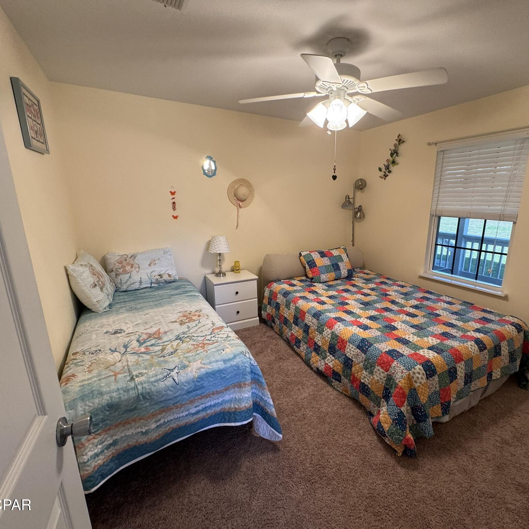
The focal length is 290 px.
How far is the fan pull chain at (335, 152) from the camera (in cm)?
196.2
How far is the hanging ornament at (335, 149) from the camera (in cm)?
196.2
